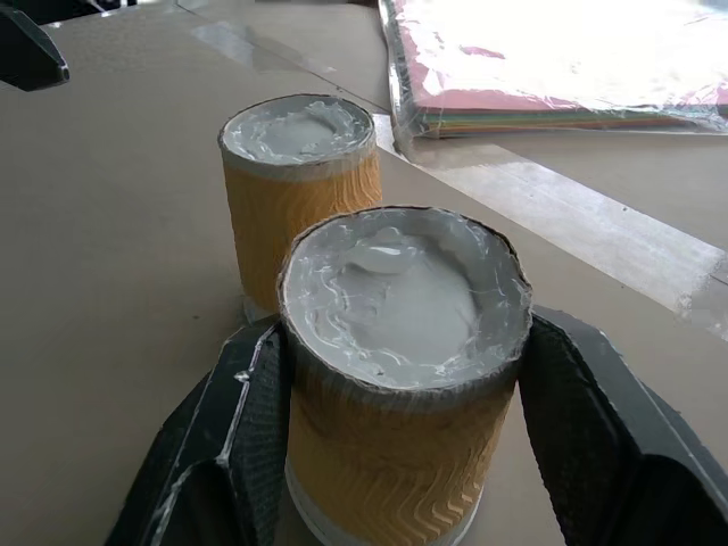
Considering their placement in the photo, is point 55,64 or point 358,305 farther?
point 55,64

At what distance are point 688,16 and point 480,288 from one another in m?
0.457

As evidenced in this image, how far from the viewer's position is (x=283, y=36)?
0.443 meters

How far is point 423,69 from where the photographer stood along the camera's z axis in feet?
1.067

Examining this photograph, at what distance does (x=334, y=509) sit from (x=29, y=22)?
0.668 feet

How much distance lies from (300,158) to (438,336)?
0.082 meters

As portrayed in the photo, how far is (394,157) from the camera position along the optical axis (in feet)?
0.942

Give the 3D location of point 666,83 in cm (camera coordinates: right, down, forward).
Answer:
(21.4, -13.4, 30.5)

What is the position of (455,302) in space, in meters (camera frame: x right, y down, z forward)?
(0.021, 0.006, 0.096)

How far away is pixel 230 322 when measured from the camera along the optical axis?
0.658 ft

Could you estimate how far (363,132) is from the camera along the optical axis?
0.152 meters

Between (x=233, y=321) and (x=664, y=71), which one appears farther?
(x=664, y=71)

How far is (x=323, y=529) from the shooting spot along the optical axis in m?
0.121

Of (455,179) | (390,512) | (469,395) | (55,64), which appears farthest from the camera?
(455,179)

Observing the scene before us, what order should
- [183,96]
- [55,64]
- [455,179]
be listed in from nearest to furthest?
[55,64] < [455,179] < [183,96]

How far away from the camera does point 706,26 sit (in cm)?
36.9

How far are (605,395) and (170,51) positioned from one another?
489mm

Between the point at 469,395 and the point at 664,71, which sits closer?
the point at 469,395

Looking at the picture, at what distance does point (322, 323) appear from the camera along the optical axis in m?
0.092

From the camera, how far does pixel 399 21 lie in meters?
0.410

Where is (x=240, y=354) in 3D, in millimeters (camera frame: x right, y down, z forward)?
(-21, 14, 81)

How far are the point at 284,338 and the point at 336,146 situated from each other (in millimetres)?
79

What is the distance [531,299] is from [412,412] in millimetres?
35
